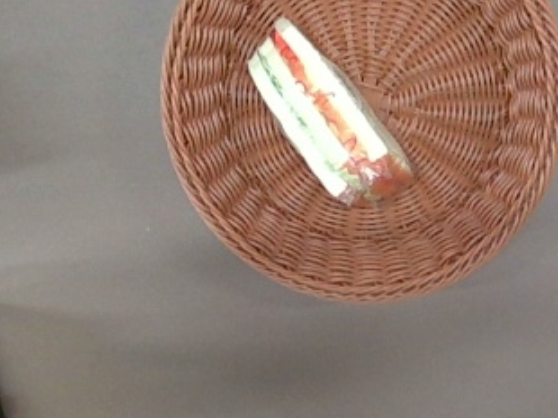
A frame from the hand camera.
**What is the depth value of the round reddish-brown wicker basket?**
roughly 553mm

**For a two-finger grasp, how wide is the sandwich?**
roughly 55mm

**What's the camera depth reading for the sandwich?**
roughly 461mm

